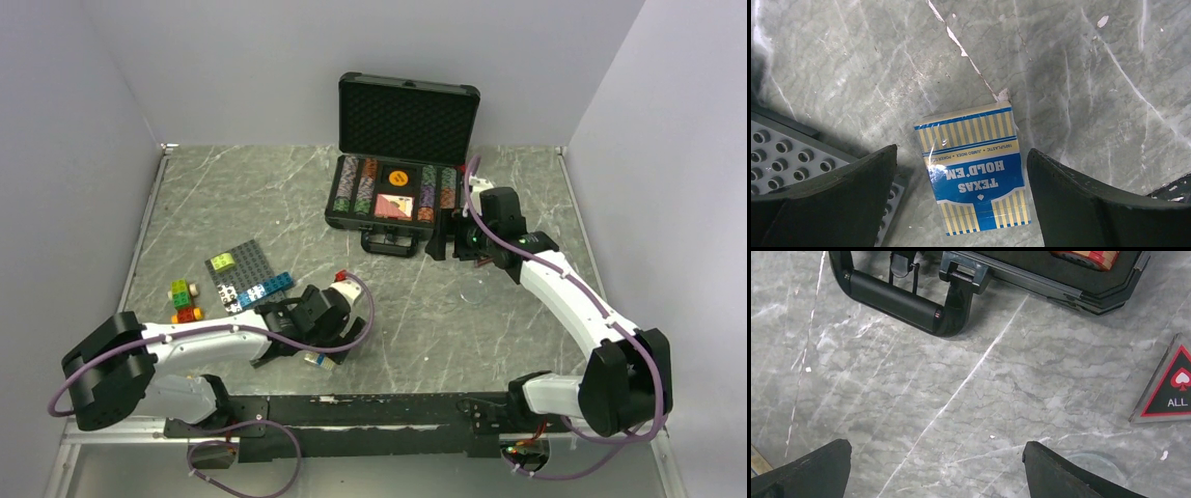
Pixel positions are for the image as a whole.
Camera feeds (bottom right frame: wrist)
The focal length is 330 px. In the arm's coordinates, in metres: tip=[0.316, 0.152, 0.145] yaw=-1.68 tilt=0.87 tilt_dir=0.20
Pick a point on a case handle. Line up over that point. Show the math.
Case handle: at (898, 300)
Where the gripper would land: (996, 421)
Offset right in the image ≈ -0.077 m
Offset up in the image ≈ 0.101 m
Image right, in the arm's axes = (cos(yaw), sin(yaw)) = (cos(-1.68), sin(-1.68)) = (-0.109, -0.994)
Image up, in the arm's axes = (-sin(yaw), cos(yaw)) = (0.994, -0.109)
Move = offset right · image right + offset up · image up = -0.077 · (-0.109, -0.994) + 0.101 · (0.994, -0.109) = (0.109, 0.066) m
Target = tip + move = (0.316, 0.152) + (0.109, 0.066) = (0.425, 0.218) m
Length of the move = √(0.109² + 0.066²) = 0.127 m
Lined up to begin with (within 0.02 m)? 0.127 ≥ 0.02, so no
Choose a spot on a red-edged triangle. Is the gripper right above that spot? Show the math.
Red-edged triangle: at (1182, 386)
Where the gripper would land: (996, 421)
Offset right in the image ≈ 0.134 m
Offset up in the image ≈ 0.030 m
Image right, in the arm's axes = (cos(yaw), sin(yaw)) = (cos(-1.68), sin(-1.68)) = (-0.109, -0.994)
Image up, in the arm's axes = (-sin(yaw), cos(yaw)) = (0.994, -0.109)
Move = offset right · image right + offset up · image up = 0.134 · (-0.109, -0.994) + 0.030 · (0.994, -0.109) = (0.015, -0.136) m
Target = tip + move = (0.316, 0.152) + (0.015, -0.136) = (0.331, 0.016) m
Length of the move = √(0.015² + (-0.136)²) = 0.137 m
Lined up (within 0.02 m)? 0.137 ≥ 0.02, so no
